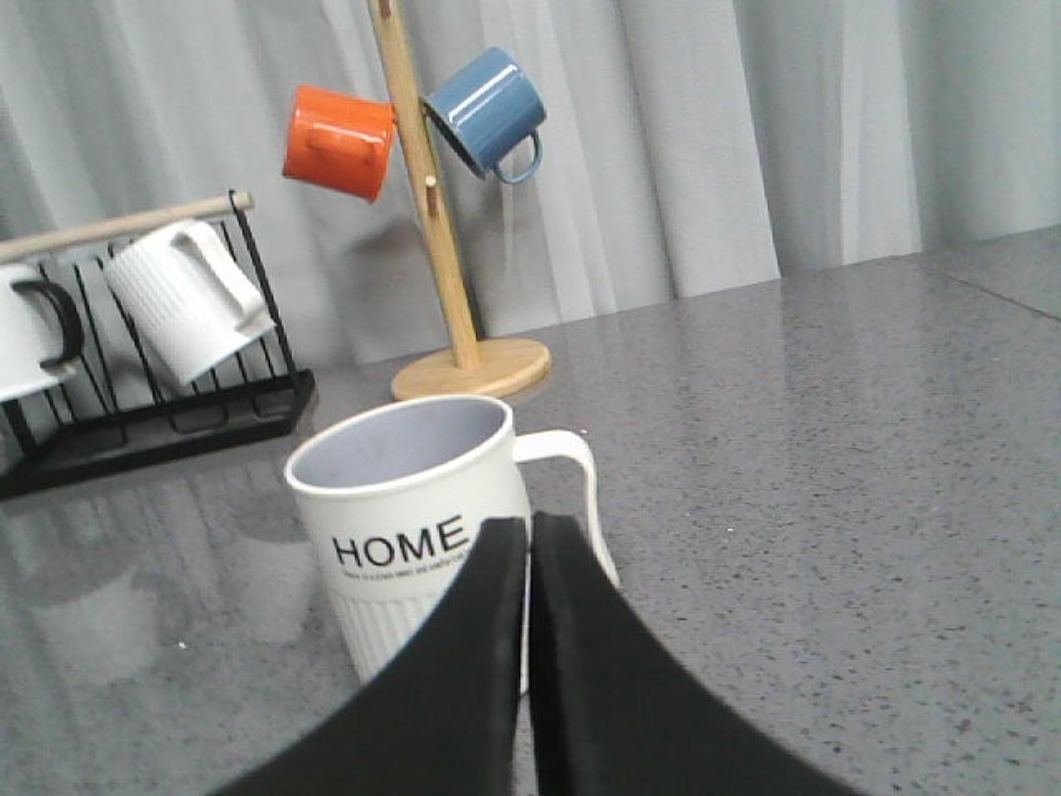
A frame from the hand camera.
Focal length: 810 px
Not the length, the width: how wide is the cup at (488, 106)?
=> approximately 7.1cm
